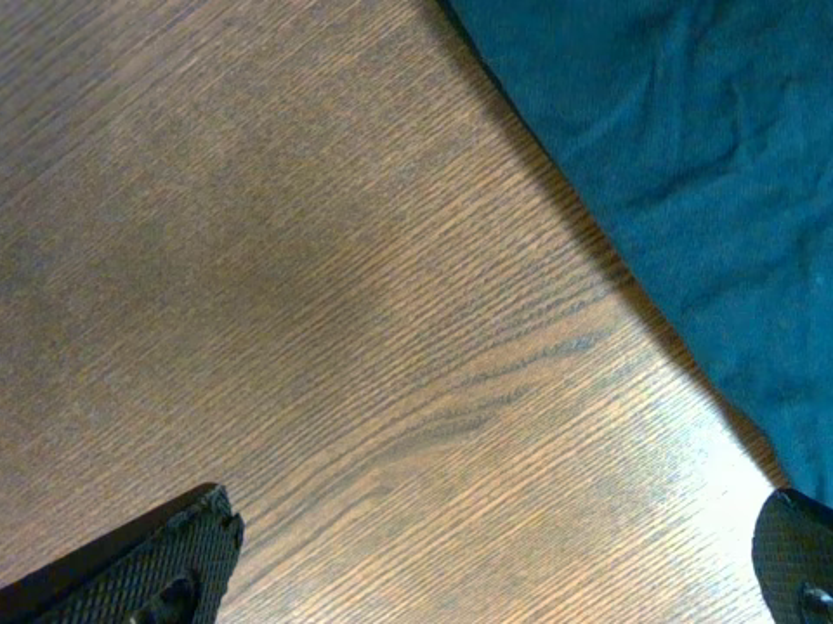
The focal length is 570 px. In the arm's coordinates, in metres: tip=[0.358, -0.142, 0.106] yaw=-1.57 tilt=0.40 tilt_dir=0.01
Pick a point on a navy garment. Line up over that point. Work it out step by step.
Navy garment: at (799, 144)
Spot straight below the gripper: (497, 393)
Gap right in the picture: about 0.100 m
Gap up in the picture: about 0.087 m
Picture right, in the arm's axes = (cos(yaw), sin(yaw)) = (cos(-1.57), sin(-1.57)) = (0.001, -1.000)
Picture up, in the arm's axes = (-sin(yaw), cos(yaw)) = (1.000, 0.001)
Move = gap right * picture right + gap up * picture up = 0.100 * (0.001, -1.000) + 0.087 * (1.000, 0.001) = (0.087, -0.100) m
Target = tip + move = (0.358, -0.142) + (0.087, -0.100) = (0.445, -0.242) m
Length of the move = sqrt(0.087^2 + (-0.100)^2) = 0.133 m
Already lined up (within 0.02 m)? 0.133 >= 0.02, so no
